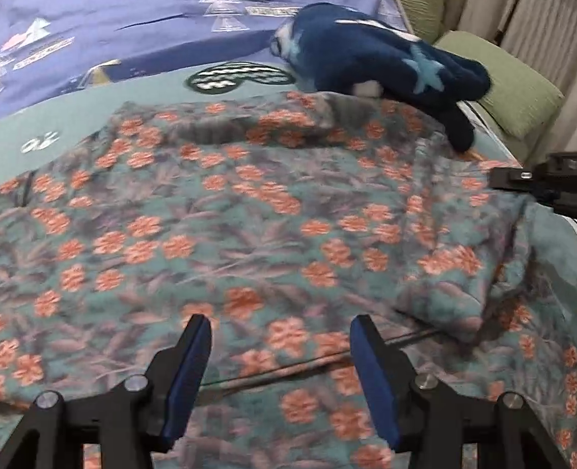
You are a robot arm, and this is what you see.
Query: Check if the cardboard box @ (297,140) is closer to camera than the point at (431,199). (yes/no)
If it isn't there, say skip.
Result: skip
Query: What's the distance to the point at (316,455) from the camera position, in cm? Tell me briefly.
Result: Estimated at 11.2 cm.
Query: Does the camera see the point at (270,391) from a shorter distance than the floral garment @ (242,228)? (yes/no)
If it isn't there, say skip.
Result: yes
Query: what depth is the point at (363,446) at
Give it in cm. Tell me briefly.
Result: Roughly 11.6 cm from the viewpoint.
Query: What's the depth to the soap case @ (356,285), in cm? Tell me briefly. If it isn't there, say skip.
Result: skip
